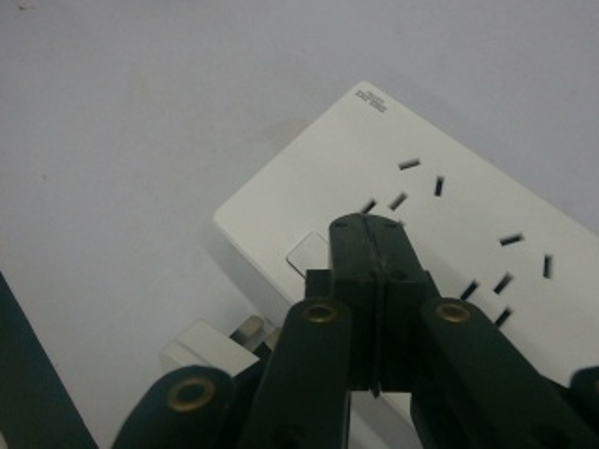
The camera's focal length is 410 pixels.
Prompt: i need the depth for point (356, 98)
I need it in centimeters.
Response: I'd say 16.3 centimeters.

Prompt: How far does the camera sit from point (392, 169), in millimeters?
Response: 148 millimeters.

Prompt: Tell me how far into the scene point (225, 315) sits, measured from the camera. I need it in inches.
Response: Estimated at 6.5 inches.

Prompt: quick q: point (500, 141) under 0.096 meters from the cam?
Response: no

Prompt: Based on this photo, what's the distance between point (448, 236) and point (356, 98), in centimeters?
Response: Around 6.8 centimeters, point to point.

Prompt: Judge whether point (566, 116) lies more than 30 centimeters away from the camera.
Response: no

